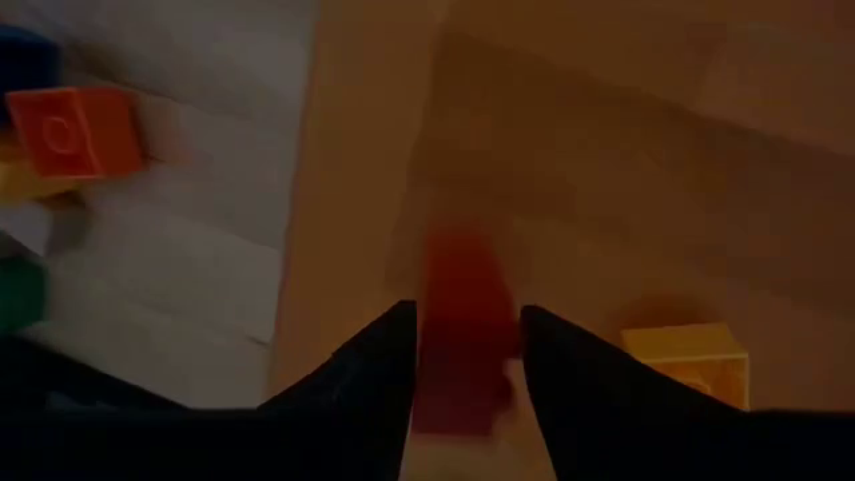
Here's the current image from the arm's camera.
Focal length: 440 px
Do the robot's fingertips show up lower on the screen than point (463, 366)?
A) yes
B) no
B
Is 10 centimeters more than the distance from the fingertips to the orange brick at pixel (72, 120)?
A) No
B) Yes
A
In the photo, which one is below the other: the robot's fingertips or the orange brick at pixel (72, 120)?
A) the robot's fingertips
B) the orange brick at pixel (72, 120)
A
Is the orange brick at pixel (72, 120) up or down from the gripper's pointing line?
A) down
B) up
B
